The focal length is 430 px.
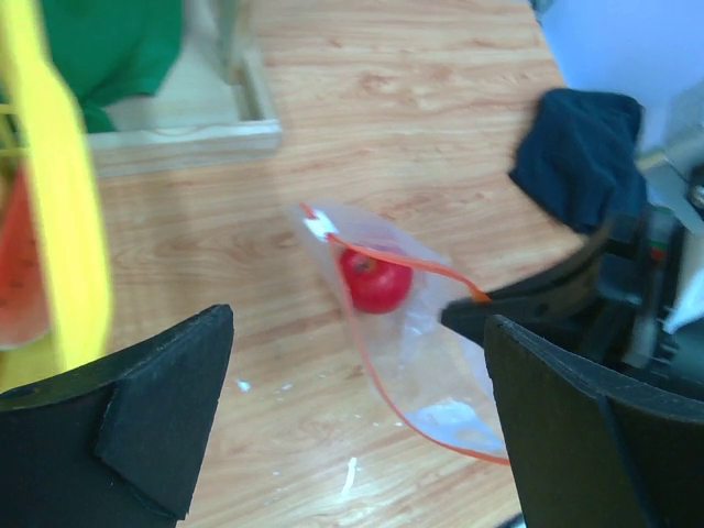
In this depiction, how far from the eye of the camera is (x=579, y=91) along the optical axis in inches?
26.51

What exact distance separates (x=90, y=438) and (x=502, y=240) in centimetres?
55.5

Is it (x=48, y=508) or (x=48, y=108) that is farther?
(x=48, y=108)

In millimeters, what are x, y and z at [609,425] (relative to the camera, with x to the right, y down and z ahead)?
(44, 27, 74)

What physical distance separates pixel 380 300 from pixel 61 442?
1.225ft

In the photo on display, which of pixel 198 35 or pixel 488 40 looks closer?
pixel 198 35

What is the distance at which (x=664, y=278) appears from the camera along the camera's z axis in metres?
0.167

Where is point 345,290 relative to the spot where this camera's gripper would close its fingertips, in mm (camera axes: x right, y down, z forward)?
(-13, 6, 301)

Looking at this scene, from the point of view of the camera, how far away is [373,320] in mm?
474

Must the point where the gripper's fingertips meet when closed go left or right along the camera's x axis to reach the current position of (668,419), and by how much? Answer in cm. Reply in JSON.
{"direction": "right", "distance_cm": 4.6}

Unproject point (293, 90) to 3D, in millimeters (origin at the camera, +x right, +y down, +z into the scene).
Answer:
(-80, -217, 524)

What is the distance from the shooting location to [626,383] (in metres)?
0.089

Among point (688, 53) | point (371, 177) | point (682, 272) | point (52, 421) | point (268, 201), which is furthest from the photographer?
point (688, 53)

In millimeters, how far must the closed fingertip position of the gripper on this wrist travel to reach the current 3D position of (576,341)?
116

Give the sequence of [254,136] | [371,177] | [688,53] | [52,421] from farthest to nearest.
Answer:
[688,53] → [371,177] → [254,136] → [52,421]

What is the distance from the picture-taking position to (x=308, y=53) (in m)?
0.548

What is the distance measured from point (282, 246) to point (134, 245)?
14.3 cm

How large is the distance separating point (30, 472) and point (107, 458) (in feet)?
0.057

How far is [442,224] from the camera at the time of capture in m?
0.544

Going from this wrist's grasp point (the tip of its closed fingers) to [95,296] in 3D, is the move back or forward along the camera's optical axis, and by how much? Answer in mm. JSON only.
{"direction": "forward", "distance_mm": 26}

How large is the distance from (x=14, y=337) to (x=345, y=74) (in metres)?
0.458

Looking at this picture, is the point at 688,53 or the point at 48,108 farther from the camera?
the point at 688,53

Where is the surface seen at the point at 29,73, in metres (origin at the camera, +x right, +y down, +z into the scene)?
(-0.148, -0.087, 0.190)

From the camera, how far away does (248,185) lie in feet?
1.540

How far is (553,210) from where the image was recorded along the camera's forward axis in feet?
1.943

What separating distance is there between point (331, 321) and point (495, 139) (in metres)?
0.369

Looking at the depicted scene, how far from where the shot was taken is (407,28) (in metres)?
0.622
